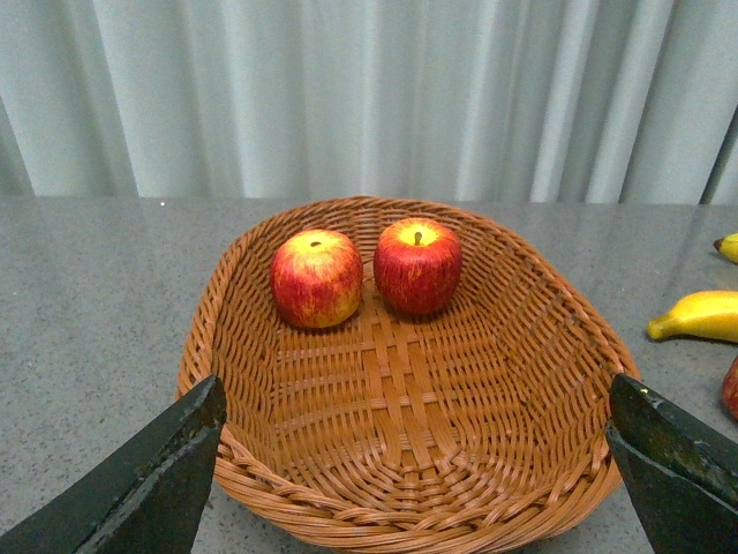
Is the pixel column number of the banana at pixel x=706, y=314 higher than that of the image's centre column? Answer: yes
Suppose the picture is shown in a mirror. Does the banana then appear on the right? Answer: no
